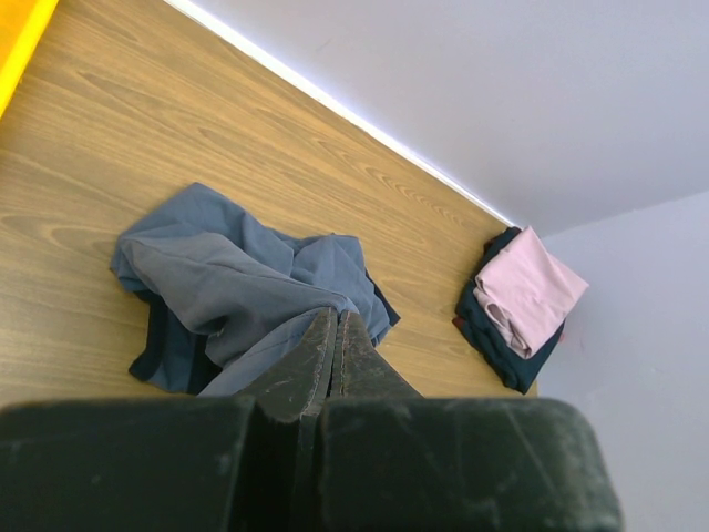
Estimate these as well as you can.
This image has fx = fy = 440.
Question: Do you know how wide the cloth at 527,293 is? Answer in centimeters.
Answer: Roughly 17.0 cm.

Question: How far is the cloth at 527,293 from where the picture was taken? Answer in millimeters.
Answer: Roughly 766 mm.

